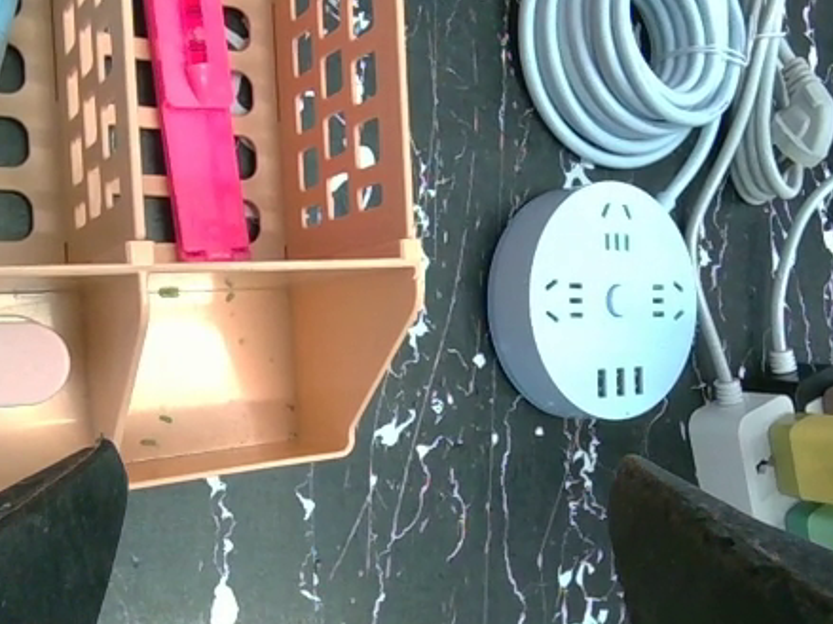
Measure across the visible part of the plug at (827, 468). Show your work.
True size ≈ 4.5 cm
Endpoints: (827, 416), (827, 503)
Size in the image = 503 - 416 = 87 px
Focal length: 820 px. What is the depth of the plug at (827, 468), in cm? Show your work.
Depth = focal length * true size / size in the image = 820 * 4.5 / 87 = 42.4 cm
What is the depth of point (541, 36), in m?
0.36
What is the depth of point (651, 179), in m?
0.42
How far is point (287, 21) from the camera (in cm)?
29.6
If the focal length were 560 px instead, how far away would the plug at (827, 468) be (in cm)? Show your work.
Depth = focal length * true size / size in the image = 560 * 4.5 / 87 = 29.0 cm
